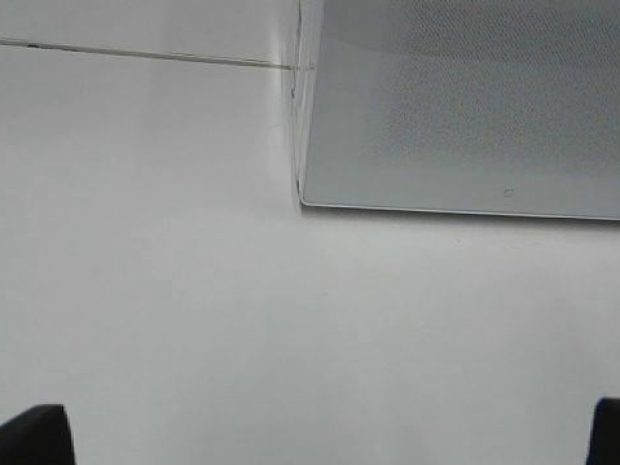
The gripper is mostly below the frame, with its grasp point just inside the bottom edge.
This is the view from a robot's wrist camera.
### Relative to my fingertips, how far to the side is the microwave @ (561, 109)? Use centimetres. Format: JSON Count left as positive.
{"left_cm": -17.6}

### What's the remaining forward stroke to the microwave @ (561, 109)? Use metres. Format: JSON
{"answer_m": 0.395}

